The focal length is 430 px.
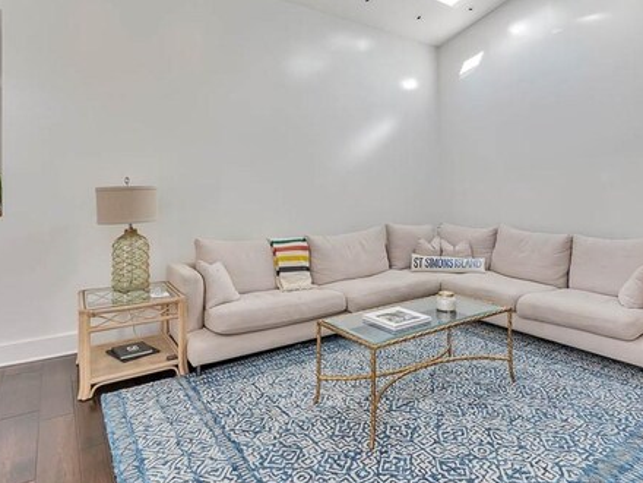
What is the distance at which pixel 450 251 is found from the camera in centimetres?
436

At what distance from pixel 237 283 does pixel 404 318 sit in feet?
5.21

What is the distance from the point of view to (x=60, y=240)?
3.48 m

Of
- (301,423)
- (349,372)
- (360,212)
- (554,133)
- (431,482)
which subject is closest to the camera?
(431,482)

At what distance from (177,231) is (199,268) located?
25.7 inches

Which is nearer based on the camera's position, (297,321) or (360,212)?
(297,321)

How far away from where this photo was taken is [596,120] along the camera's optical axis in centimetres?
371

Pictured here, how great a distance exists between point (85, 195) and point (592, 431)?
12.3ft

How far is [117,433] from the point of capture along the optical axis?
2328 mm

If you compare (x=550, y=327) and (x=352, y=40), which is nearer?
(x=550, y=327)

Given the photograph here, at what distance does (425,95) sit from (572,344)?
3.52 metres

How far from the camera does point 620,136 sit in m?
3.55

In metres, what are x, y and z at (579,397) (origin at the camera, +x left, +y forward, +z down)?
(-1.53, 2.41, 0.92)

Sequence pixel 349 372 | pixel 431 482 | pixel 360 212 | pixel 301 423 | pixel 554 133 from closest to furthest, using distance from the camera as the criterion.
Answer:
pixel 431 482
pixel 301 423
pixel 349 372
pixel 554 133
pixel 360 212

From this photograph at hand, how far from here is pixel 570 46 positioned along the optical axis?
3850 mm

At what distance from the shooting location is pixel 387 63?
16.2 feet

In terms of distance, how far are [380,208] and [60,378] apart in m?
3.37

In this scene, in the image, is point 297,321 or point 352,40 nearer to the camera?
point 297,321

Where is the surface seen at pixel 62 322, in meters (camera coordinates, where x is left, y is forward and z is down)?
(1.96, 3.53, 0.61)

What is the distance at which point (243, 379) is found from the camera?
2904 millimetres

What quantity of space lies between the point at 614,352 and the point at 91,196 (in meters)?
3.99

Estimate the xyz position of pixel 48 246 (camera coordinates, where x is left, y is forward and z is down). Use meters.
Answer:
(2.02, 3.45, 0.03)

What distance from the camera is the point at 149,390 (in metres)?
2.83
